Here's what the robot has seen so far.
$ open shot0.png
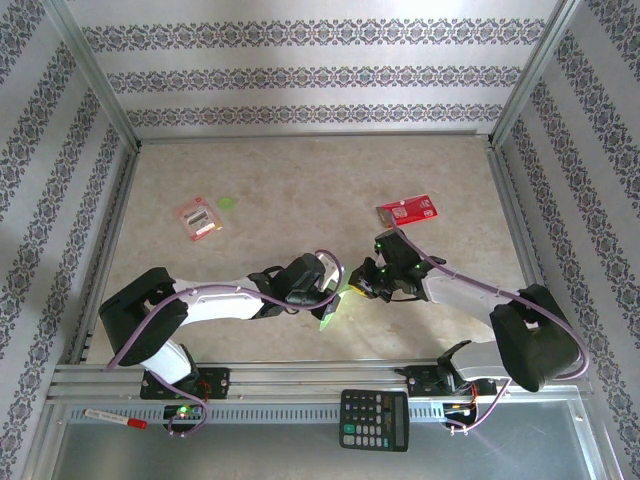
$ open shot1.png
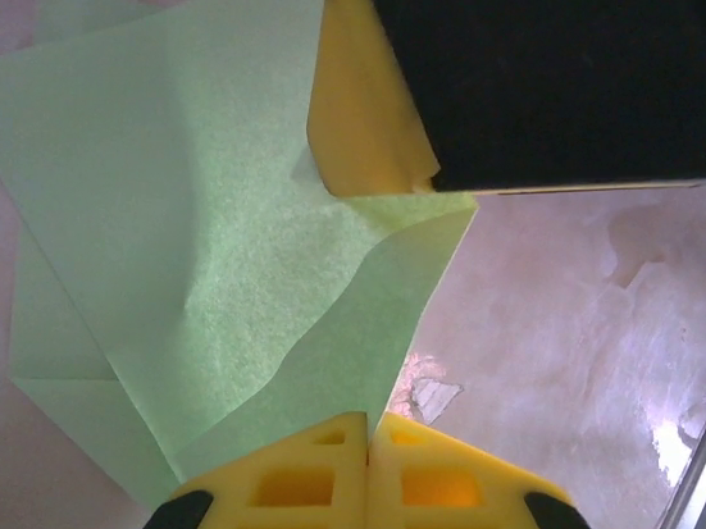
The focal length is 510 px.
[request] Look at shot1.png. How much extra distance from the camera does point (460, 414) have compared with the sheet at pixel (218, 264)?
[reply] About 2.2 centimeters further away.
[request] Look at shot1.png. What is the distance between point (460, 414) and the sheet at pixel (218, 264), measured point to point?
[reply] ~8.5 centimeters
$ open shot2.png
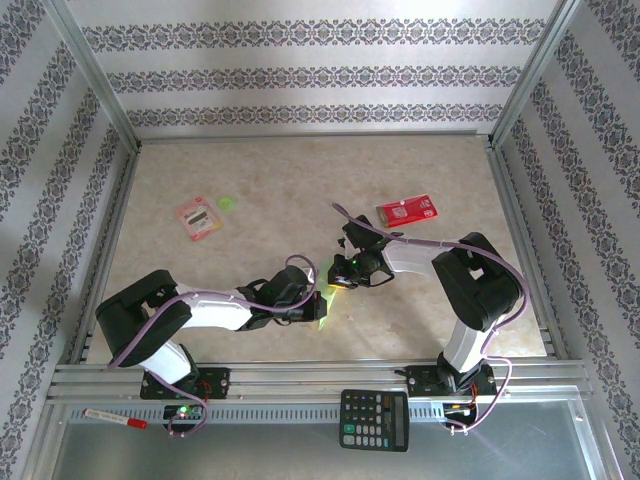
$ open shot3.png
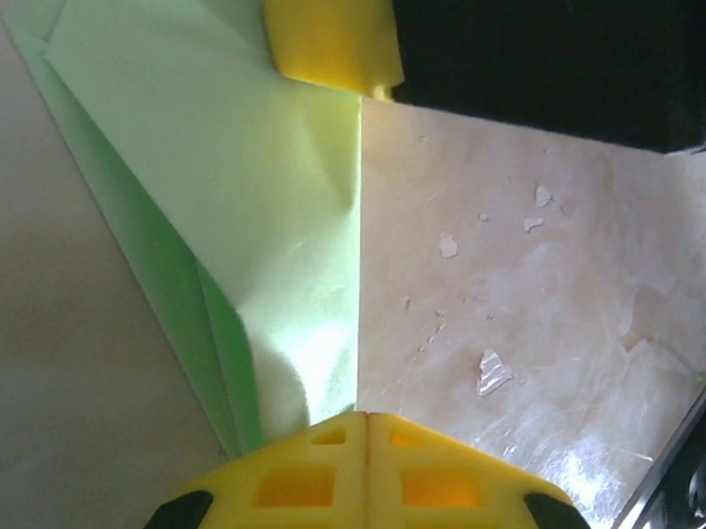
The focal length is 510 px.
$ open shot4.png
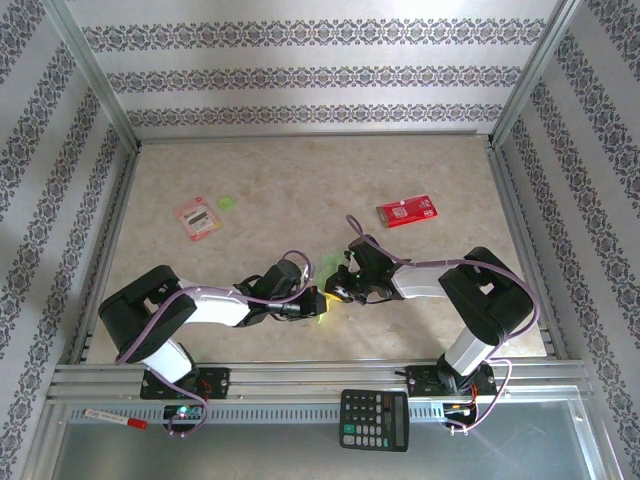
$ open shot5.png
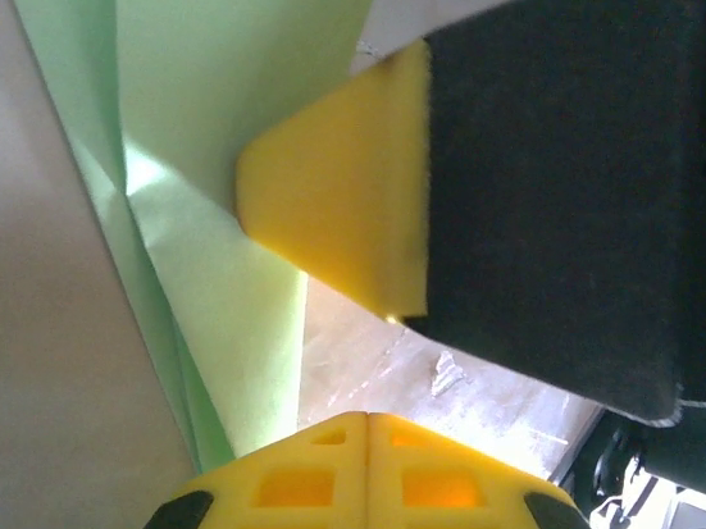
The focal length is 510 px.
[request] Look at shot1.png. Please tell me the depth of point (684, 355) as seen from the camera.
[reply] Somewhere near 20.0 centimeters.
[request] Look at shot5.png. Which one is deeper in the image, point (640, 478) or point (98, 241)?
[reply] My answer is point (640, 478).
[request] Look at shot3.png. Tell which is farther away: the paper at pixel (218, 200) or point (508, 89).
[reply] That's the paper at pixel (218, 200).
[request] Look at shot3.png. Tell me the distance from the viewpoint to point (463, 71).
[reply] Depth: 6.1 centimeters.
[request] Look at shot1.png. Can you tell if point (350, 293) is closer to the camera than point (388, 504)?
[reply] No.
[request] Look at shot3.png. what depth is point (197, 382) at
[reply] 8.9 centimeters from the camera.
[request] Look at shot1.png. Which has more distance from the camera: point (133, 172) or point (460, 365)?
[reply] Point (460, 365), I'd say.
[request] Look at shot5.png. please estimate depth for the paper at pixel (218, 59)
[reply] 8.2 centimeters, roughly.
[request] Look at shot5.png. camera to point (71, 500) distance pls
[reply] Somewhere near 7.7 centimeters.
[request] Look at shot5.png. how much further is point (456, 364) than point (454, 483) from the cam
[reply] Around 8.5 centimeters deeper.
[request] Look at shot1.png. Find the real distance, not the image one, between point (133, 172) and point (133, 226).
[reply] approx 1.4 centimeters
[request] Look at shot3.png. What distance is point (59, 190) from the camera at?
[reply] Looks like 7.4 centimeters.
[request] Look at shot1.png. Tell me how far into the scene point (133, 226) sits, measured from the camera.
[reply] Its depth is about 12.6 centimeters.
